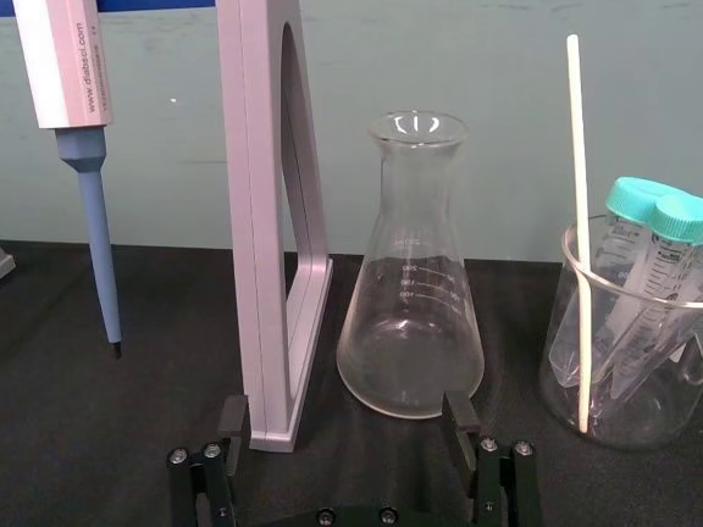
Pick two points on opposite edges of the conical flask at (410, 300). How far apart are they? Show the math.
True size ≈ 15.7 cm
Opposite edges: (410, 111), (410, 419)
Apparent size = 419 − 111 = 308 px
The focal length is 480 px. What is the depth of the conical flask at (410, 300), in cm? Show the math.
Depth = focal length × true size ÷ apparent size = 480 × 15.7 ÷ 308 = 24.5 cm
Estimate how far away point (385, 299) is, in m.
0.231
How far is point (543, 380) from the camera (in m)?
0.256
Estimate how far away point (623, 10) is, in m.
0.497
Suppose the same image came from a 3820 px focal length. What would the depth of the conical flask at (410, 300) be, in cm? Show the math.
Depth = focal length × true size ÷ apparent size = 3820 × 15.7 ÷ 308 = 194.7 cm
